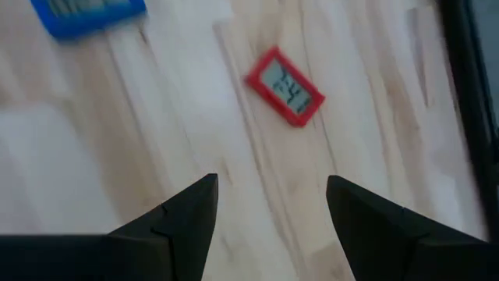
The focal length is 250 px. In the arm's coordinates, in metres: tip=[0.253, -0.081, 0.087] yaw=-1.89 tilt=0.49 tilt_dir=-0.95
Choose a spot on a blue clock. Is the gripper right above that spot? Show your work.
Blue clock: at (73, 18)
Spot straight below the gripper: (226, 169)
Offset right in the image ≈ -0.103 m
Offset up in the image ≈ 0.097 m
Image right, in the arm's axes = (cos(yaw), sin(yaw)) = (cos(-1.89), sin(-1.89)) = (-0.314, -0.949)
Image up, in the arm's axes = (-sin(yaw), cos(yaw)) = (0.949, -0.314)
Move = offset right * image right + offset up * image up = -0.103 * (-0.314, -0.949) + 0.097 * (0.949, -0.314) = (0.124, 0.067) m
Target = tip + move = (0.253, -0.081) + (0.124, 0.067) = (0.377, -0.014) m
Distance to move = sqrt(0.124^2 + 0.067^2) = 0.141 m
Lined up (within 0.02 m)? 0.141 >= 0.02, so no
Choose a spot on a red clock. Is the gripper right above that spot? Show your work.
Red clock: at (274, 78)
Spot straight below the gripper: (226, 169)
Offset right in the image ≈ 0.037 m
Offset up in the image ≈ 0.073 m
Image right, in the arm's axes = (cos(yaw), sin(yaw)) = (cos(-1.89), sin(-1.89)) = (-0.314, -0.949)
Image up, in the arm's axes = (-sin(yaw), cos(yaw)) = (0.949, -0.314)
Move = offset right * image right + offset up * image up = 0.037 * (-0.314, -0.949) + 0.073 * (0.949, -0.314) = (0.058, -0.058) m
Target = tip + move = (0.253, -0.081) + (0.058, -0.058) = (0.311, -0.139) m
Distance to move = sqrt(0.058^2 + (-0.058)^2) = 0.082 m
Lined up (within 0.02 m)? 0.082 >= 0.02, so no
